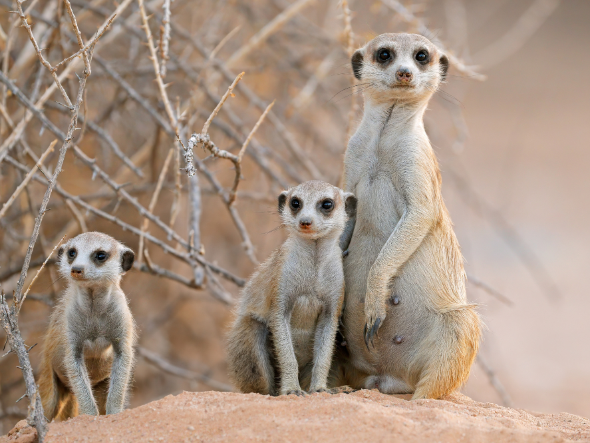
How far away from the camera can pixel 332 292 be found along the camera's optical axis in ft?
21.5

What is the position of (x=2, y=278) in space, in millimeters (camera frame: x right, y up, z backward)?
(-2074, -405, -9301)

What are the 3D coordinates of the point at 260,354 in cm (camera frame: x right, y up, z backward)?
(-18, -68, -675)

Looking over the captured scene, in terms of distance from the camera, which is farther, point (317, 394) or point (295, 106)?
point (295, 106)

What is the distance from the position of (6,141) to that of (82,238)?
2.58 feet

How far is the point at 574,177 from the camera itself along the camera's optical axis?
80.6 ft

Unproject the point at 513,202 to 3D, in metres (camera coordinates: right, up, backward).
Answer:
(4.02, 0.35, -24.19)

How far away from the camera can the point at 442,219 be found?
694cm

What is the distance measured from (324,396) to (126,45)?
7.86 meters

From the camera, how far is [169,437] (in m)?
4.76

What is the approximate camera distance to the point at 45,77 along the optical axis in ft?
31.7

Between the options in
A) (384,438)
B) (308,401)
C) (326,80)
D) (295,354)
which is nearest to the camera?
(384,438)

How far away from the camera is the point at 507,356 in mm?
20281

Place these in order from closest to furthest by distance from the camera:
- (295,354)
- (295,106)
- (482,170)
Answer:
(295,354)
(295,106)
(482,170)

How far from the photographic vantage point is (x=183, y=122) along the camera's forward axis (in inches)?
321

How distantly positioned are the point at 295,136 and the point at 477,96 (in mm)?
11165

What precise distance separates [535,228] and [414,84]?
697 inches

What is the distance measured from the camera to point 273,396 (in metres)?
6.48

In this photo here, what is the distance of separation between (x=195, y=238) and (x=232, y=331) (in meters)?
0.94

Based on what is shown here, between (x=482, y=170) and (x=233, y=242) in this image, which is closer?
(x=233, y=242)

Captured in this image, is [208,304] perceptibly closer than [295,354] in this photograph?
No

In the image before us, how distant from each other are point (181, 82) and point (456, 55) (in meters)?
3.99

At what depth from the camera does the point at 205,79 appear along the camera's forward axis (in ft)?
33.7
